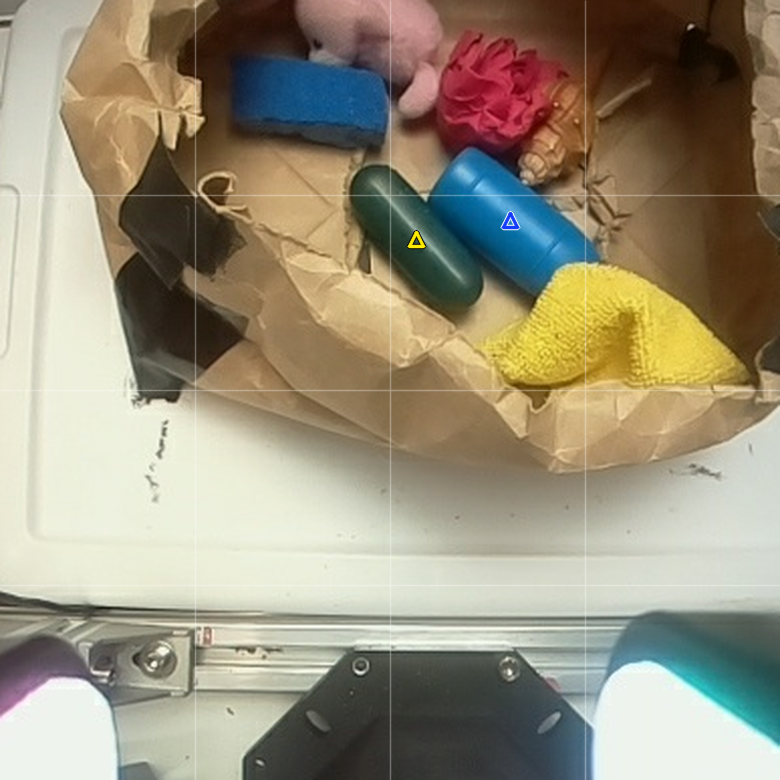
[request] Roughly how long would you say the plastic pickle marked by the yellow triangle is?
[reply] around 0.073 m
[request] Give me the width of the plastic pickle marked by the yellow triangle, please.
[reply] around 0.026 m
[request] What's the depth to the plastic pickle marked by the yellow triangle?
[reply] around 0.271 m
